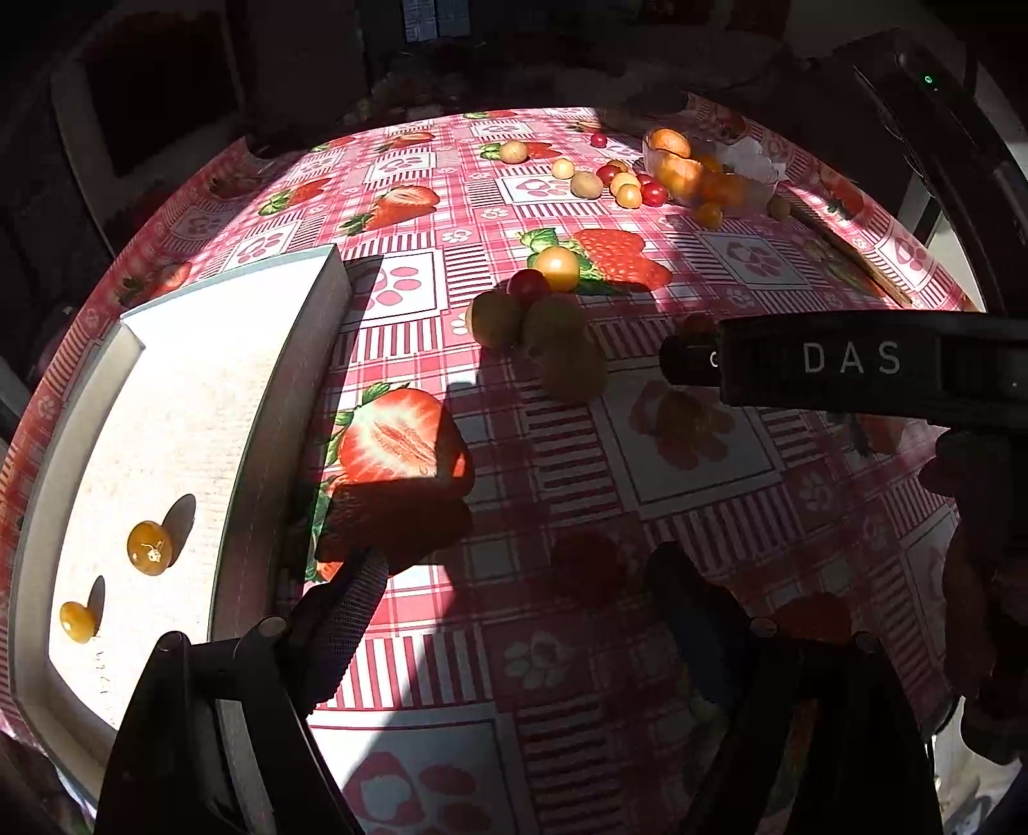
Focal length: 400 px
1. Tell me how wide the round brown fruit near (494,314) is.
2.3 cm.
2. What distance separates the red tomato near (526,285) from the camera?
17.4 cm.
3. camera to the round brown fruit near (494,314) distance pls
15.9 cm.
